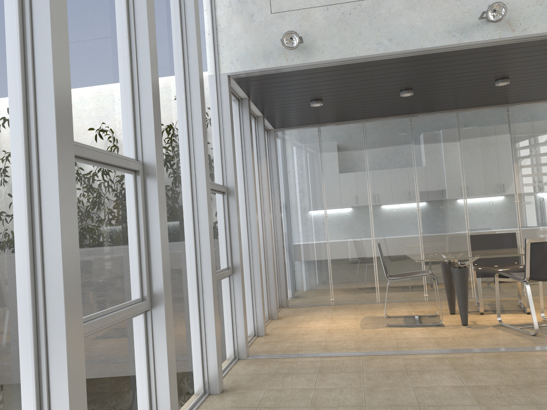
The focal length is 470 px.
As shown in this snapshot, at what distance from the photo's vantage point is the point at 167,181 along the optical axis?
312 centimetres

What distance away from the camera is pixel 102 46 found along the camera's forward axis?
2.40m

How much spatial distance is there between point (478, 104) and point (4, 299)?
21.2 ft

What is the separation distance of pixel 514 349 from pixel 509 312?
1746 mm

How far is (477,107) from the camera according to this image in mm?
6681

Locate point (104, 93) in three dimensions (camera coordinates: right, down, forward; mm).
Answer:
(-849, -564, 2387)

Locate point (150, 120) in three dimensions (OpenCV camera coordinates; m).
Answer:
(-0.70, -0.48, 2.68)

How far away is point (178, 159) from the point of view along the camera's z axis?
3348 mm

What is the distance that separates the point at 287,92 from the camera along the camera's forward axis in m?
5.28

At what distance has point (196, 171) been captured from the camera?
358 cm

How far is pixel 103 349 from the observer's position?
2186 mm

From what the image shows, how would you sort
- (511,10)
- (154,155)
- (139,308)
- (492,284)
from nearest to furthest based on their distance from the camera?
(139,308) < (154,155) < (511,10) < (492,284)

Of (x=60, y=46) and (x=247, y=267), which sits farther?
(x=247, y=267)

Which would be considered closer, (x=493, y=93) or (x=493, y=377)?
(x=493, y=377)

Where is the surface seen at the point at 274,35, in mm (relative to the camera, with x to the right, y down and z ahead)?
(13, -1597, 4461)

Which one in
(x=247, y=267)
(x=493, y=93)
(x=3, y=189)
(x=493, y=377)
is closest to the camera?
(x=3, y=189)

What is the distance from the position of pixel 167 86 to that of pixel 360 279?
461 cm

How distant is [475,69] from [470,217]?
252cm

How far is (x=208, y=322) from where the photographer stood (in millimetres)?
3520

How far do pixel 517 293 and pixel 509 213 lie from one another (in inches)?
43.9

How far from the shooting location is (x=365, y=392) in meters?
3.31

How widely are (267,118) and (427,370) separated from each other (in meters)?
3.91

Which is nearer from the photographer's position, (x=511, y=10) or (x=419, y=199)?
(x=511, y=10)
